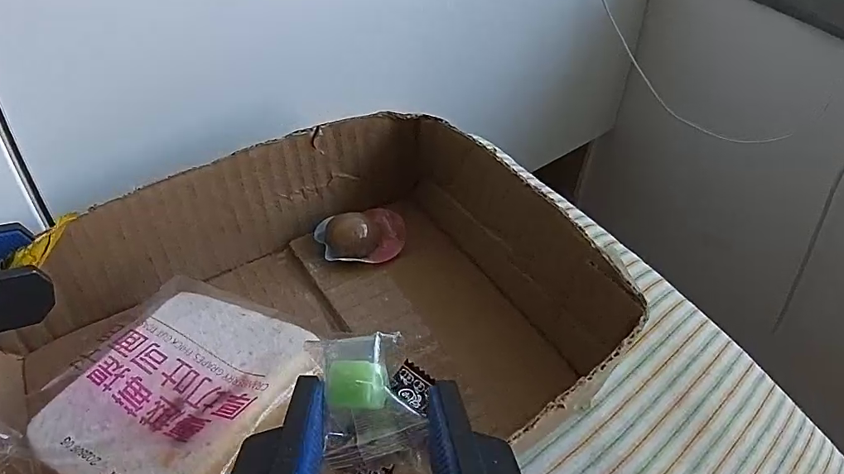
Operator: Seen from the camera, does the green candy @ <357, 384> have to move closer or farther to get over to the round wrapped sweet @ <359, 237>?
Robot: Farther.
Operator: To bring the bread pack @ <171, 395> to the green candy @ <357, 384>, is the motion to the right or to the left in the image?
Robot: Right.
Operator: From this view, does the round wrapped sweet @ <359, 237> appear narrower than 6 cm? Reply YES or NO.
Robot: YES.
Operator: Would a person carrying the round wrapped sweet @ <359, 237> over to the bread pack @ <171, 395> have to move it toward the right or the left side of the photo?
Robot: Left.
